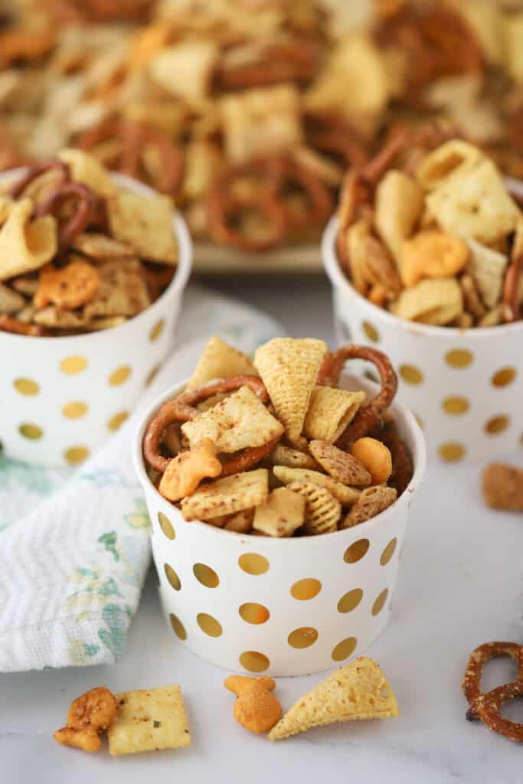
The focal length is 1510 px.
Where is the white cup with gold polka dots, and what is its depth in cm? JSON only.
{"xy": [278, 579], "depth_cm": 42.8}
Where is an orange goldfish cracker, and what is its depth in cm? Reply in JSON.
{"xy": [432, 256], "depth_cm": 50.8}
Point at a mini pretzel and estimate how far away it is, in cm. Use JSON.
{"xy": [189, 413], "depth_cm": 44.9}
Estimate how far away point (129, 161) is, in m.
0.601
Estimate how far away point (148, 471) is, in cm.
45.1
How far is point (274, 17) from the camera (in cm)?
64.7
